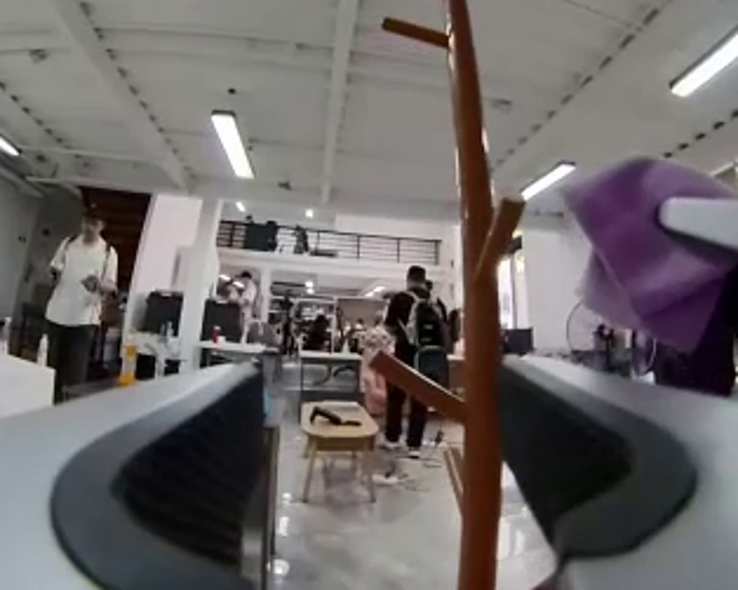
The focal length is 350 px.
Question: From where this photo was taken, how far away is the cloth at pixel column 656, row 257 in m? A rough figure will do.
Answer: Looks like 0.2 m.

Question: Based on this photo, what's the distance between the pole at pixel column 471, row 374 and the spot at column 529, row 95 in m? A rough figure will do.
Answer: They're about 2.8 m apart.

Question: How far back from the lens is the spot at column 527, row 163 in m? A rough figure will do.
Answer: 3.3 m.

Question: Tell me the depth offset from the spot at column 529, row 95 to the spot at column 588, row 158. In m, please. A rough figure will do.
Answer: 0.9 m, approximately.

